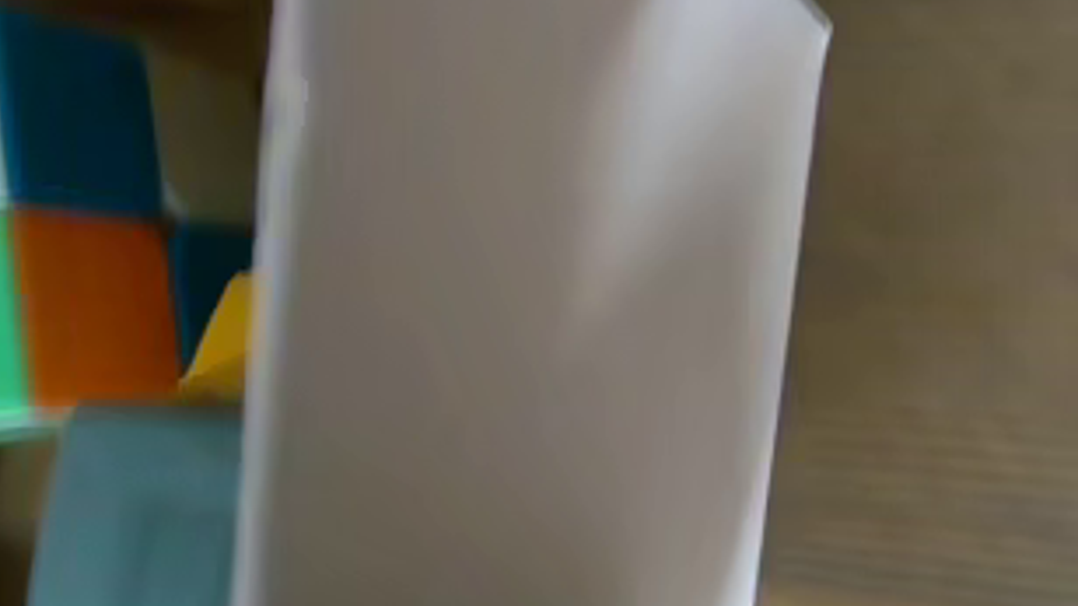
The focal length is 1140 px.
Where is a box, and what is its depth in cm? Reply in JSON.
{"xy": [547, 78], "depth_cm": 8.5}
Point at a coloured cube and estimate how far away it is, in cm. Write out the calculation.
Pixel: (19, 295)
Edges: (8, 213), (37, 421)
Apparent size = sqrt((37 - 8)^2 + (421 - 213)^2) = 210 px
Physical size: about 2.5 cm
Depth = focal length * physical size / apparent size = 1140 * 2.5 / 210 = 13.6 cm
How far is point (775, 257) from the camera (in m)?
0.145
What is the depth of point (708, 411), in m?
0.130
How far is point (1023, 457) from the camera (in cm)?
14.3
